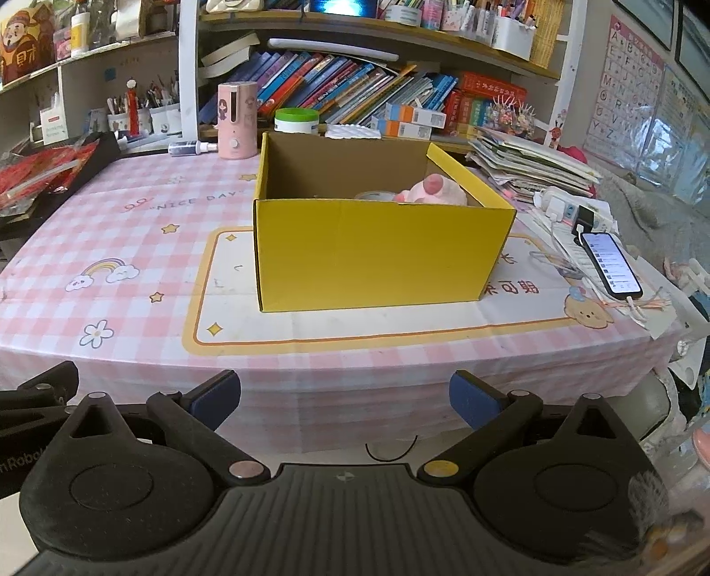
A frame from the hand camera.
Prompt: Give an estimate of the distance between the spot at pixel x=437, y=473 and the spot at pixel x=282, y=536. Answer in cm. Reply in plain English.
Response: distance from the spot at pixel x=437, y=473 to the spot at pixel x=282, y=536 is roughly 3.1 centimetres

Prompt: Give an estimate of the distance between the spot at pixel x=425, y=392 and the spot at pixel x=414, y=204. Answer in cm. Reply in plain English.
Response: distance from the spot at pixel x=425, y=392 to the spot at pixel x=414, y=204 is roughly 17.8 centimetres

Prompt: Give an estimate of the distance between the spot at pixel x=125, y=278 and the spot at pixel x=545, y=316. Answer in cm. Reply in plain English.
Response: distance from the spot at pixel x=125, y=278 to the spot at pixel x=545, y=316 is roughly 50.7 centimetres

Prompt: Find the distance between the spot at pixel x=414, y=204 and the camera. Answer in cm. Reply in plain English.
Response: The camera sees the spot at pixel x=414, y=204 at a depth of 25.9 centimetres.

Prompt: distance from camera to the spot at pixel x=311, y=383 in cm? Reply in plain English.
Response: The spot at pixel x=311, y=383 appears at a camera distance of 28.2 centimetres.

